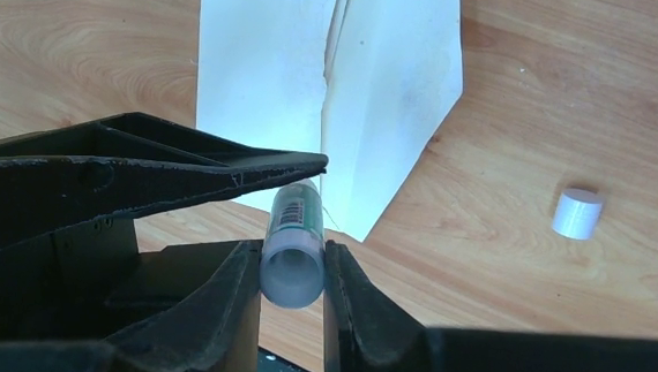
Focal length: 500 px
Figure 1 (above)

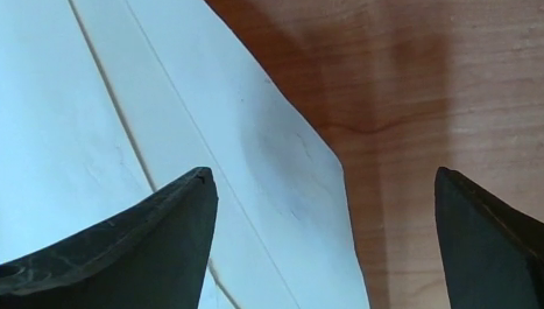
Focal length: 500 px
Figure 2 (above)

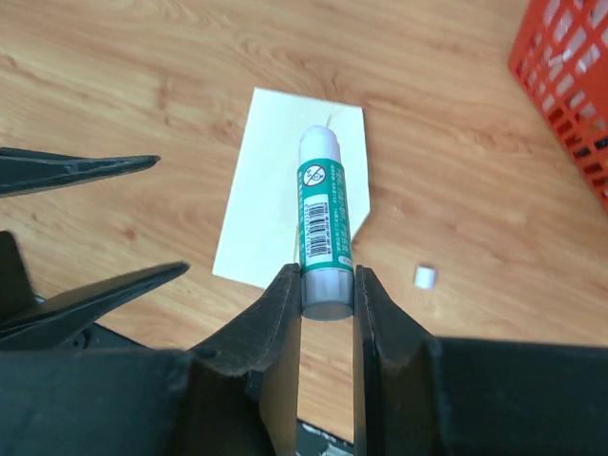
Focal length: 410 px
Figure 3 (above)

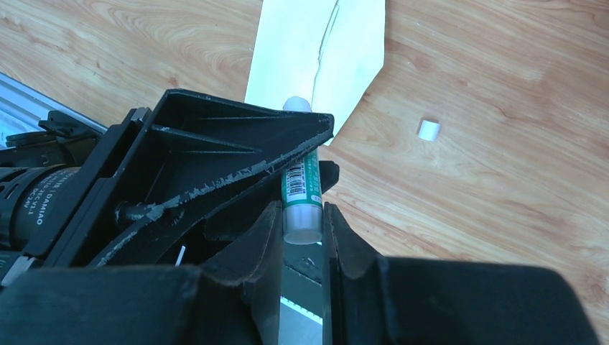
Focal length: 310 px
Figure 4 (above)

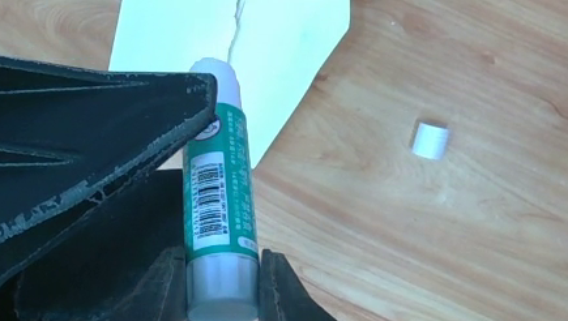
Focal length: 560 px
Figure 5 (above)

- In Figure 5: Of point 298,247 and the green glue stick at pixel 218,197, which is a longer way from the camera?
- In terms of distance to the camera, between point 298,247 and the green glue stick at pixel 218,197 the larger belongs to point 298,247.
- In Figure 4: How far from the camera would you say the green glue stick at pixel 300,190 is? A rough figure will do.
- Measured from the camera, the green glue stick at pixel 300,190 is 0.14 m away.
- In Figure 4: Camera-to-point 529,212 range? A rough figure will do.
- The z-distance from the camera to point 529,212 is 0.36 m.
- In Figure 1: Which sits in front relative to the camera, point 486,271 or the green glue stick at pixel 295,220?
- Weighing point 486,271 against the green glue stick at pixel 295,220 for camera distance, the nearer is the green glue stick at pixel 295,220.
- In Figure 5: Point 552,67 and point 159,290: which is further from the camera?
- Comparing point 552,67 with point 159,290, the object at greater depth is point 552,67.
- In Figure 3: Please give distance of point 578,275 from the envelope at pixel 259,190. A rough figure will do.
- A string stretched from point 578,275 to the envelope at pixel 259,190 would measure 0.35 m.
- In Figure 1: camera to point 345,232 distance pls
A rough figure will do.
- Along the camera's viewing axis, point 345,232 is 0.33 m out.
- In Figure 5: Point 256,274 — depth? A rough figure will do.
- The range from the camera to point 256,274 is 0.14 m.
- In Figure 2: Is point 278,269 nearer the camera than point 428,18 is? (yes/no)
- No
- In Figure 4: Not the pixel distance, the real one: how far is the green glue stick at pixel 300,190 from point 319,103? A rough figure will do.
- The distance separating the green glue stick at pixel 300,190 and point 319,103 is roughly 0.27 m.
